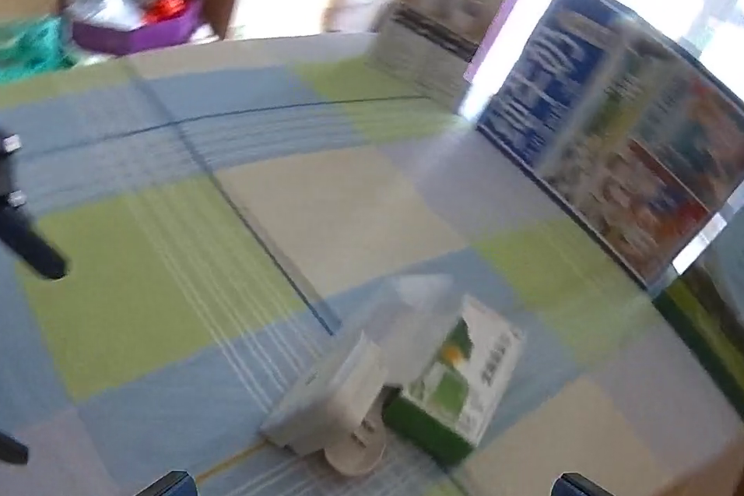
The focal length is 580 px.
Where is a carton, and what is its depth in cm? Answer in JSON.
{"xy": [456, 384], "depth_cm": 32.9}
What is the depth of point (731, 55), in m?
1.179
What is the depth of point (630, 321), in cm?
49.5
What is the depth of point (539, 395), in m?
0.392
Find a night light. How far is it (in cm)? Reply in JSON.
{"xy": [331, 399], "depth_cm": 26.8}
